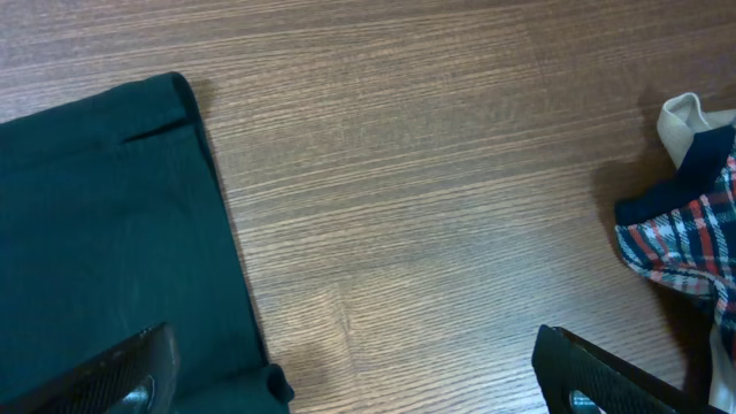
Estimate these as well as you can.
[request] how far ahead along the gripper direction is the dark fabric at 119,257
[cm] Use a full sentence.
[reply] The forward distance from the fingertips along the approach axis to the dark fabric at 119,257 is 11.7 centimetres.
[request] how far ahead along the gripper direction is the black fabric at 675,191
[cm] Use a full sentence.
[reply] The forward distance from the fingertips along the approach axis to the black fabric at 675,191 is 13.5 centimetres.
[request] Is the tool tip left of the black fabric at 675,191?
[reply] Yes.
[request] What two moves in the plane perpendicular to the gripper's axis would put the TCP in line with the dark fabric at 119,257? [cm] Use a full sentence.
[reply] The alignment correction needed for the dark fabric at 119,257 in the gripper's own frame is 14.9 centimetres left and 5.0 centimetres down.
